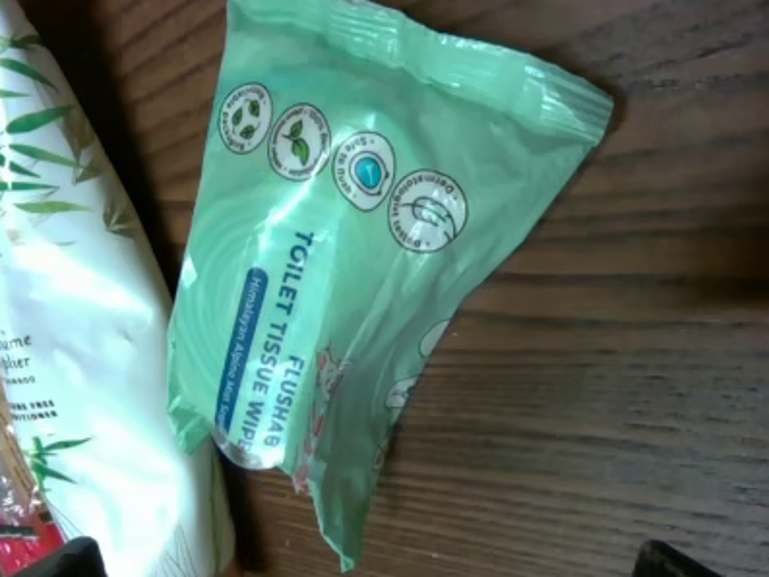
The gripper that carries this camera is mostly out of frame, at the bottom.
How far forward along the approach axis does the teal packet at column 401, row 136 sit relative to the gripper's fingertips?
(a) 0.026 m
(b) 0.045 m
(b)
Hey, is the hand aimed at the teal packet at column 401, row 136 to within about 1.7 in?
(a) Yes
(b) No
(b)
